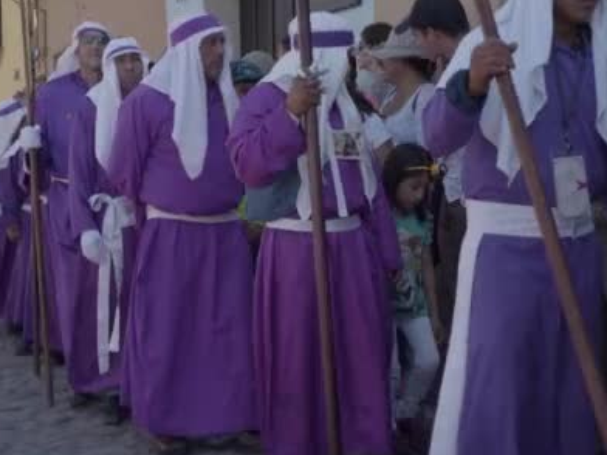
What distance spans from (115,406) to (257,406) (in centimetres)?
96

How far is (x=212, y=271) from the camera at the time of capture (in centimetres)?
468

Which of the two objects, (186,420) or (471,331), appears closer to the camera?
(471,331)

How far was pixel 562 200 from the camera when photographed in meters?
2.93

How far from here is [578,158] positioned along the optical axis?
9.67ft

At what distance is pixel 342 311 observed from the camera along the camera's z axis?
4.05 m

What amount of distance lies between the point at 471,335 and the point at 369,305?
107 centimetres

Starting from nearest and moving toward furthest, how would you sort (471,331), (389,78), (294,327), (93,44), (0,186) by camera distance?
(471,331), (294,327), (389,78), (93,44), (0,186)

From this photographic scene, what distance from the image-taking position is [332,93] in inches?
158

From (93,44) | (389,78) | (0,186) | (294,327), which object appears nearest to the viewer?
(294,327)

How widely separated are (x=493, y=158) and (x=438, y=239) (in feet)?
6.10

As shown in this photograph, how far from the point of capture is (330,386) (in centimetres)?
352

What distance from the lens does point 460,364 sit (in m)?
3.03

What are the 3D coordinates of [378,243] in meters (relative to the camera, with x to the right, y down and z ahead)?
(0.29, 0.06, 4.17)

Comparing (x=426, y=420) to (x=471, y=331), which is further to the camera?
(x=426, y=420)

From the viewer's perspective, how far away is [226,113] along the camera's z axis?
4661 mm

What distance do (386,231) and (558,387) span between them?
51.2 inches

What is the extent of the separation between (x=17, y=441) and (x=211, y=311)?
1.14 metres

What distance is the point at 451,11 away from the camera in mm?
4252

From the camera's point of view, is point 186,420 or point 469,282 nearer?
point 469,282

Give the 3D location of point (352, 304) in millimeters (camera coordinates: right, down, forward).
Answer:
(180, 283, 4040)

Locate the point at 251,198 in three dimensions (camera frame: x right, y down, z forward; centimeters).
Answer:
(-19, -11, 404)

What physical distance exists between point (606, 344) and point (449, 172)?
1342 mm
